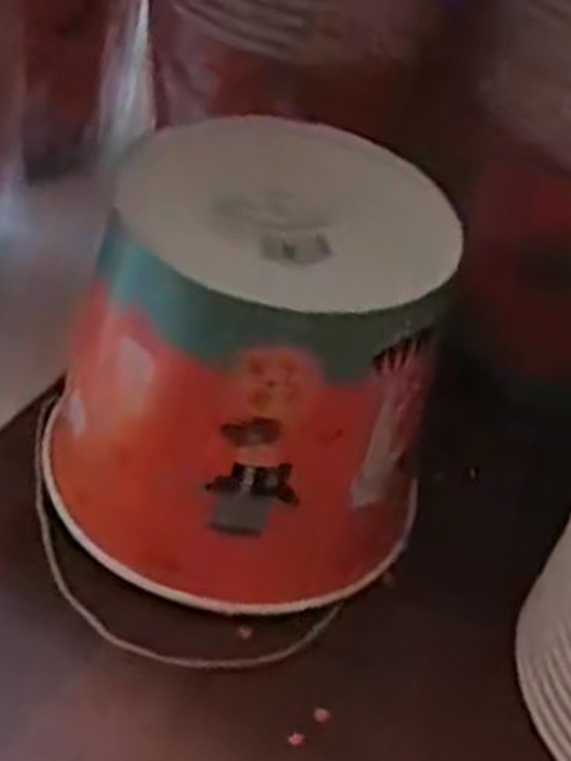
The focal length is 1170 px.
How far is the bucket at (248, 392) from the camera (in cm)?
44.8
